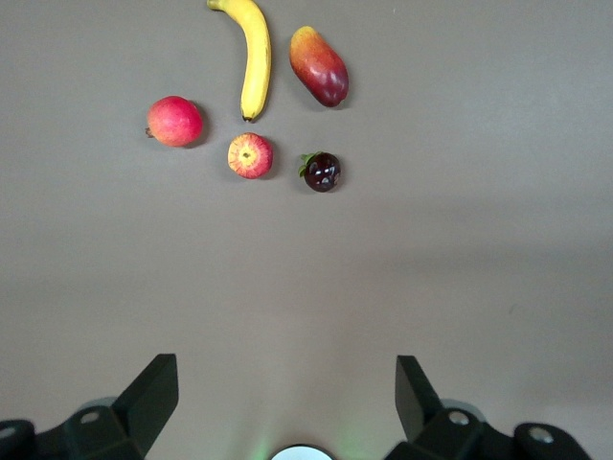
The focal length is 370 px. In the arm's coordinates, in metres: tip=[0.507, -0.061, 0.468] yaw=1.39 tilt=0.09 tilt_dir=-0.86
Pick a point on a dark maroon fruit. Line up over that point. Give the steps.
Dark maroon fruit: at (320, 170)
Spot straight below the gripper: (318, 227)
Gap right in the picture ≈ 0.005 m
Gap up in the picture ≈ 0.095 m
Picture right, in the arm's axes = (cos(yaw), sin(yaw)) = (cos(1.39), sin(1.39)) = (0.180, 0.984)
Picture up, in the arm's axes = (-sin(yaw), cos(yaw)) = (-0.984, 0.180)
Move = gap right · picture right + gap up · picture up = 0.005 · (0.180, 0.984) + 0.095 · (-0.984, 0.180) = (-0.093, 0.022) m
Target = tip + move = (0.507, -0.061) + (-0.093, 0.022) = (0.414, -0.039) m
Length of the move = √((-0.093)² + 0.022²) = 0.096 m
Lined up before the move (within 0.02 m)? 0.096 ≥ 0.02, so no
